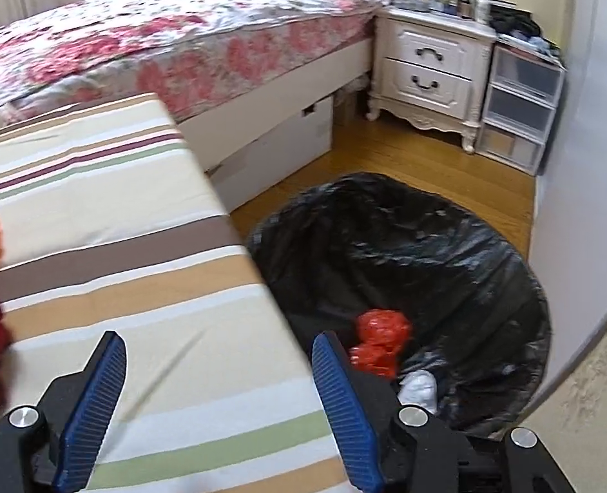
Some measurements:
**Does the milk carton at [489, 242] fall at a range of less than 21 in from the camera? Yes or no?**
I don't see a milk carton.

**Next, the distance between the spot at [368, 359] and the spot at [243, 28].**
34.8 in

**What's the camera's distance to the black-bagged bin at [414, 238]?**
16.0 in

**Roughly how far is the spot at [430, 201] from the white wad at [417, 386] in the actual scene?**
7.3 in

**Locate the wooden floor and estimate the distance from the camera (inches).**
[400, 160], 62.2 in

